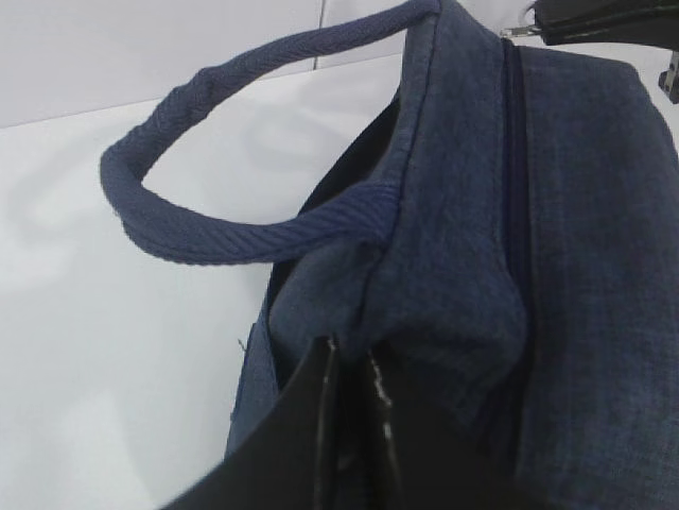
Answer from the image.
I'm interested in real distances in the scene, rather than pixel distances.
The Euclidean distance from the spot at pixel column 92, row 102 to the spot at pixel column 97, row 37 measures 56 millimeters.
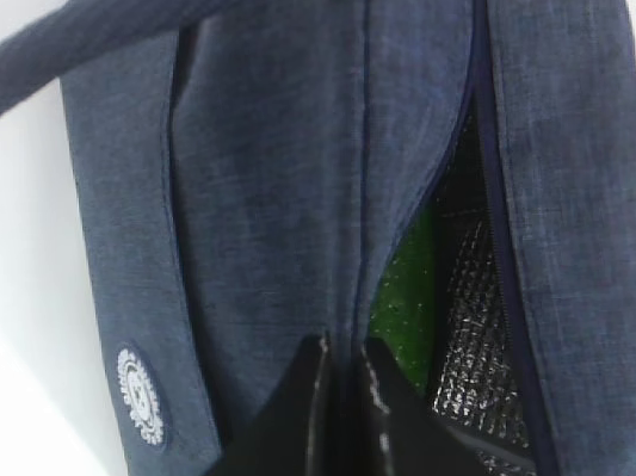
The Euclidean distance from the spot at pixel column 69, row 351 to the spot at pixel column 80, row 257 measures 37 millimeters.
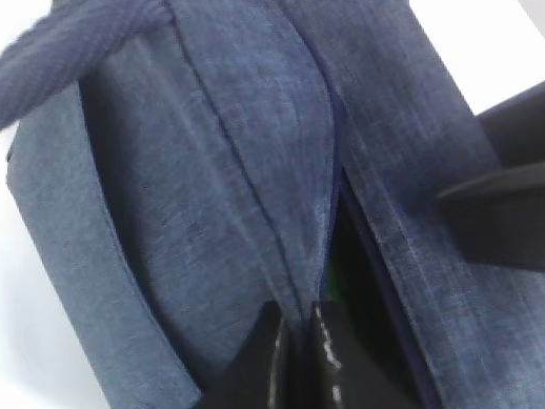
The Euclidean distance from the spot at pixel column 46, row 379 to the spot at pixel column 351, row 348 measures 224 millimeters.
